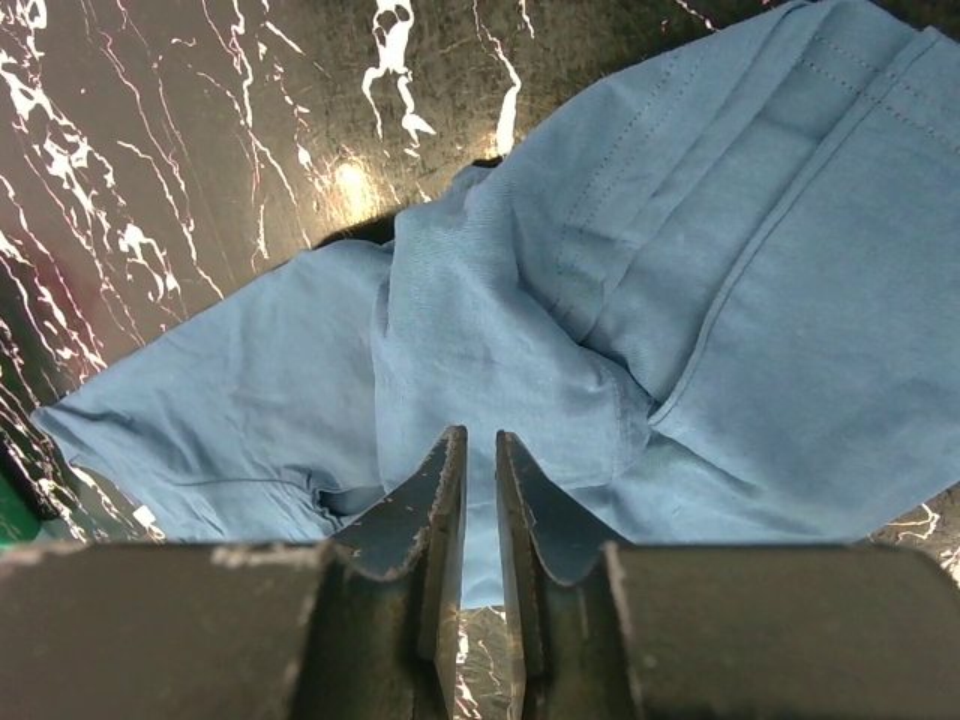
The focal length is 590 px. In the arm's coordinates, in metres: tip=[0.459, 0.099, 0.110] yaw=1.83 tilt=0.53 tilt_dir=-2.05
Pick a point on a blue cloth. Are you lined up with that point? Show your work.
Blue cloth: at (698, 288)
Going straight down, the gripper lands at: (546, 350)
Offset right in the image ≈ 0.041 m
Offset up in the image ≈ 0.014 m
Image right, in the arm's axes = (cos(yaw), sin(yaw)) = (cos(1.83), sin(1.83)) = (-0.256, 0.967)
Image up, in the arm's axes = (-sin(yaw), cos(yaw)) = (-0.967, -0.256)
Move = offset right × image right + offset up × image up = 0.041 × (-0.256, 0.967) + 0.014 × (-0.967, -0.256) = (-0.024, 0.036) m
New position = tip + move = (0.459, 0.099) + (-0.024, 0.036) = (0.435, 0.135) m
Distance to move = √((-0.024)² + 0.036²) = 0.043 m
Lined up (within 0.02 m)? 0.043 ≥ 0.02, so no
